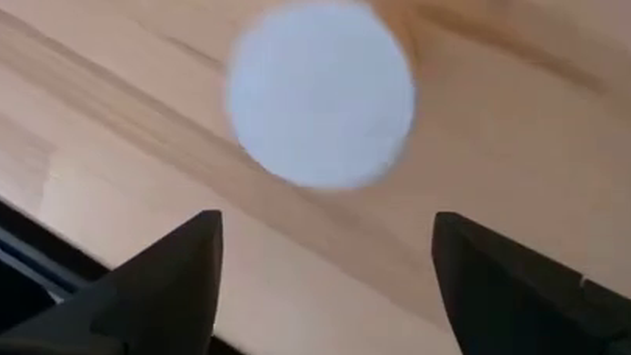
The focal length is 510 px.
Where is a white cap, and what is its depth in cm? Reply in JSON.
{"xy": [321, 87], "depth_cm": 11.5}
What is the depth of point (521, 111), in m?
0.167
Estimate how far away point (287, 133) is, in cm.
12.0
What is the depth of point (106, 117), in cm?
21.6
